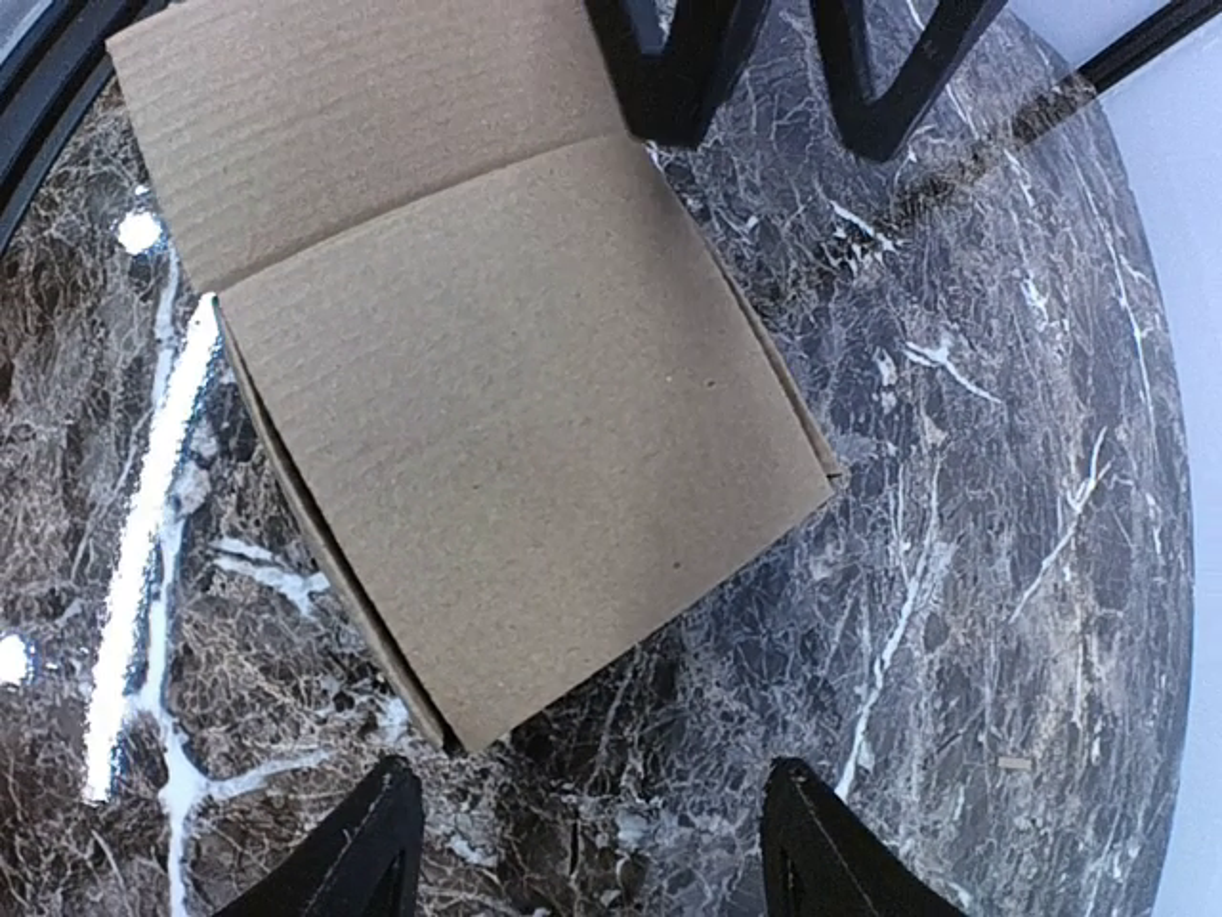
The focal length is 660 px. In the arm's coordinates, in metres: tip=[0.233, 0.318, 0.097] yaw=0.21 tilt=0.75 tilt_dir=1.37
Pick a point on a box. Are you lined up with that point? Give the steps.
Box: pixel (537, 428)
Going straight down, the gripper lands at: (488, 712)
Error right in the picture ~ -0.005 m (as if seen from straight overhead; perspective puts the point's pixel right of the landing spot)
Error up in the picture ~ 0.063 m
Picture right, in the arm's axes = (cos(yaw), sin(yaw)) = (cos(0.21), sin(0.21)) = (0.978, 0.208)
Picture up, in the arm's axes = (-sin(yaw), cos(yaw)) = (-0.208, 0.978)
Move = error right * picture right + error up * picture up = -0.005 * (0.978, 0.208) + 0.063 * (-0.208, 0.978) = (-0.018, 0.061) m
Goal = tip + move = (0.233, 0.318) + (-0.018, 0.061) = (0.215, 0.379) m
Length of the move = sqrt((-0.018)**2 + 0.061**2) = 0.064 m
Lined up (within 0.02 m)? 0.064 >= 0.02, so no
